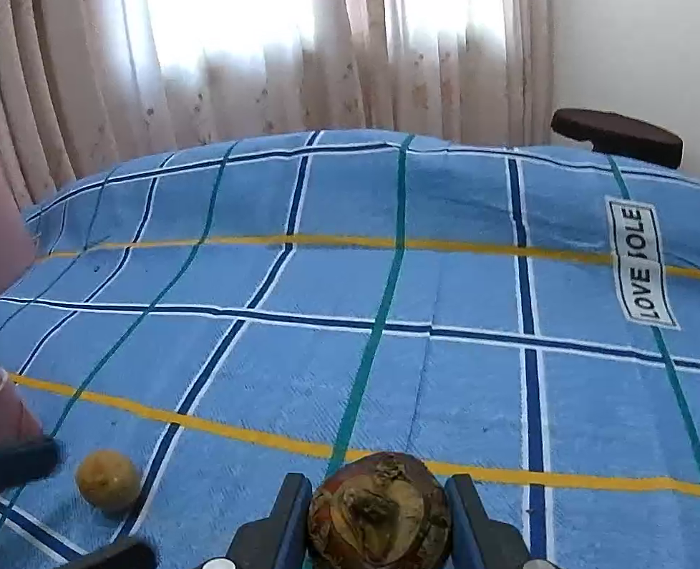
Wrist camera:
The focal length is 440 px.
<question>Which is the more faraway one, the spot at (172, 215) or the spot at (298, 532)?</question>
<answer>spot at (172, 215)</answer>
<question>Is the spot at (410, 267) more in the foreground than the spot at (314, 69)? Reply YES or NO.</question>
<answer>YES</answer>
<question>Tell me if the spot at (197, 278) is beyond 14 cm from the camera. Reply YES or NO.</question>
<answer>YES</answer>
